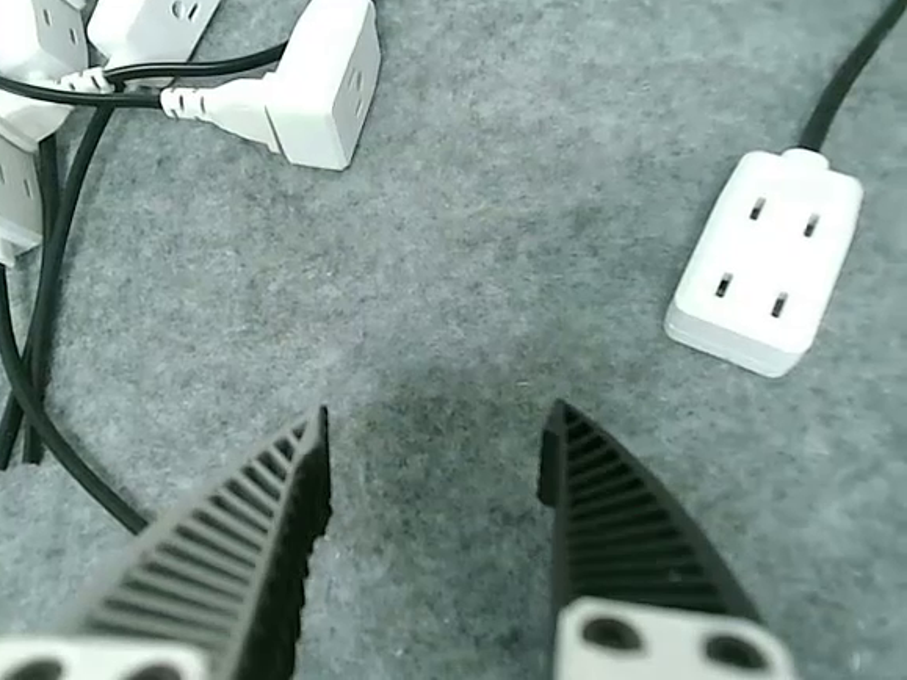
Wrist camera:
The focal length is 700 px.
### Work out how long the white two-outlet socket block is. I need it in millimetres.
About 56 millimeters

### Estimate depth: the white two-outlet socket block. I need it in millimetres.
About 161 millimeters

